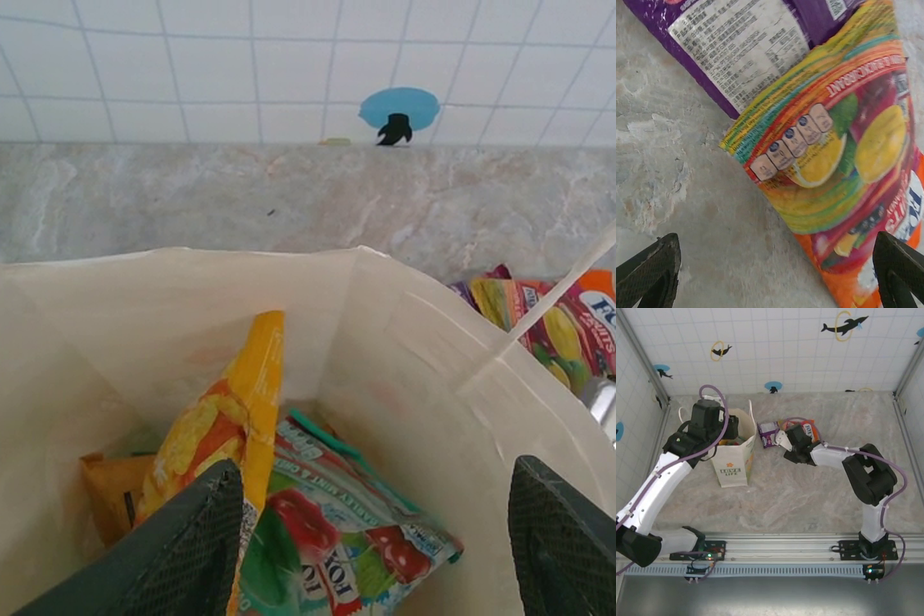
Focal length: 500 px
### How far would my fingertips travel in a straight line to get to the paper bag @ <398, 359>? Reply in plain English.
Distance from the claw tips to the paper bag @ <398, 359> is estimated at 11.9 centimetres.

